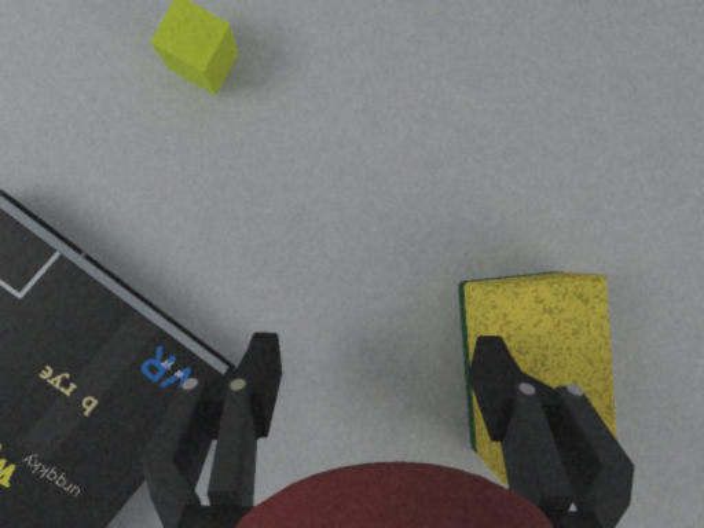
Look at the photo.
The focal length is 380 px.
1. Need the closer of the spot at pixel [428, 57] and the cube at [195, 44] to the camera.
Closer: the cube at [195, 44]
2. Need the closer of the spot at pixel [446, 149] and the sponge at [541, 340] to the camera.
Closer: the sponge at [541, 340]
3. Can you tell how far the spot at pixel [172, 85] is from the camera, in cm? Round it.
The depth is 17 cm.
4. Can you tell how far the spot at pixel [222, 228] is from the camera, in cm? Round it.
18 cm.
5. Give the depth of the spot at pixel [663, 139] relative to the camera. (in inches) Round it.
Looks like 8 in.
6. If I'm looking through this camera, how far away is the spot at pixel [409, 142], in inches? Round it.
Roughly 7 in.
